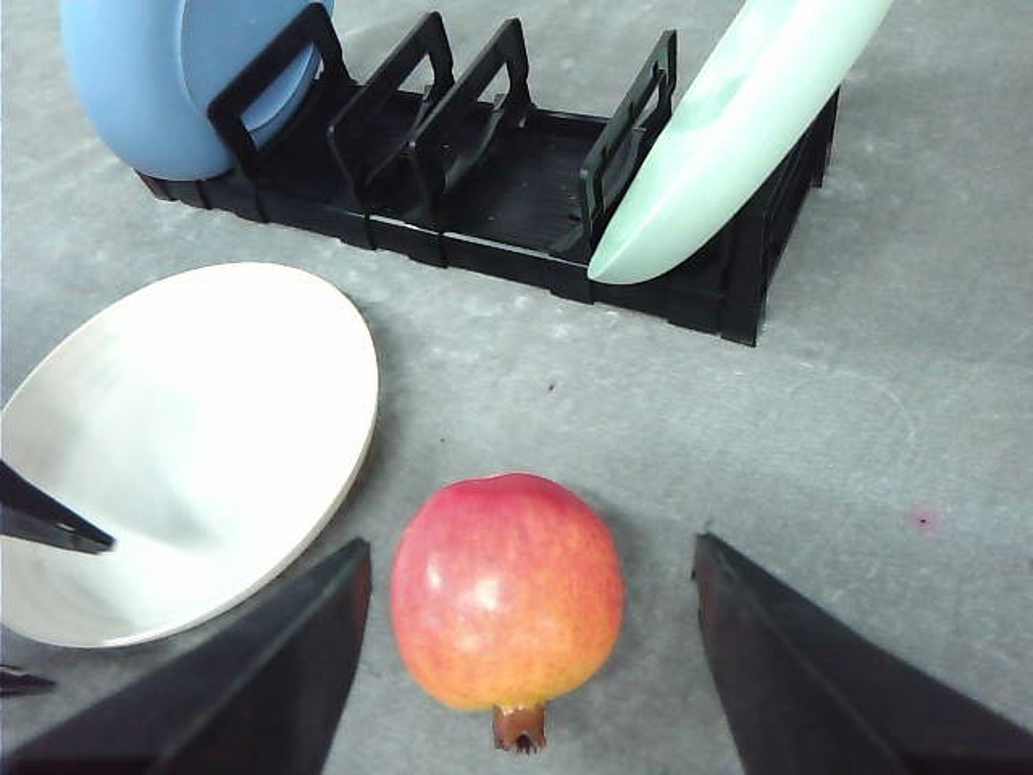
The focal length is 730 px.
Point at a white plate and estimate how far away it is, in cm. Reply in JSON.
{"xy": [199, 420], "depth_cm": 37.2}
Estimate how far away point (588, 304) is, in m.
0.36
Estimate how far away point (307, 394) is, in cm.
36.6
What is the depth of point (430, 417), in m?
0.34
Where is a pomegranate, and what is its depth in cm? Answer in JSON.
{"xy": [507, 588], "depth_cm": 21.5}
